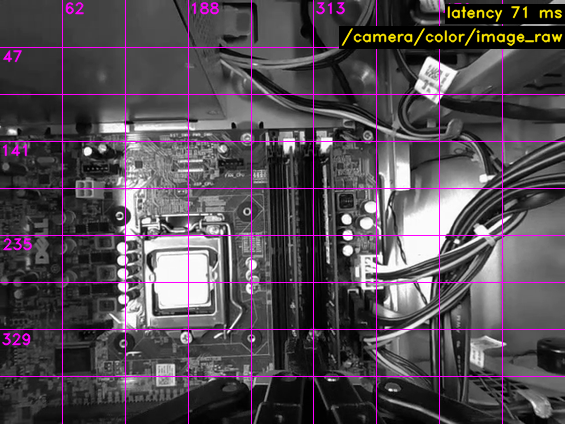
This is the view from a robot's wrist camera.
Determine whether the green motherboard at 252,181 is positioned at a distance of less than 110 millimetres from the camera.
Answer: No.
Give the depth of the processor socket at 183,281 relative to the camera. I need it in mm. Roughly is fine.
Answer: Approximately 201 millimetres.
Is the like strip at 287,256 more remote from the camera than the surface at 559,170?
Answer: Yes.
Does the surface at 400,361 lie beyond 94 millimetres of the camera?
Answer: Yes.
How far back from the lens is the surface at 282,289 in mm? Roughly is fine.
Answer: Approximately 205 millimetres.
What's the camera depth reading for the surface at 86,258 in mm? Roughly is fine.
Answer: Approximately 204 millimetres.
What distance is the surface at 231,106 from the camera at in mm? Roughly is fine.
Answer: Approximately 220 millimetres.
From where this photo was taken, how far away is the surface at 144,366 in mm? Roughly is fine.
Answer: Approximately 205 millimetres.
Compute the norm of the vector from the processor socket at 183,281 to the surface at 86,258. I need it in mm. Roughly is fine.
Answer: Approximately 60 millimetres.
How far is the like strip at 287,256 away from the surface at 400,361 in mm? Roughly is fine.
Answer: Approximately 81 millimetres.
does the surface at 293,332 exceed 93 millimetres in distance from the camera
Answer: Yes.
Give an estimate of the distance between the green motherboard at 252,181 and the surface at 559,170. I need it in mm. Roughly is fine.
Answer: Approximately 150 millimetres.
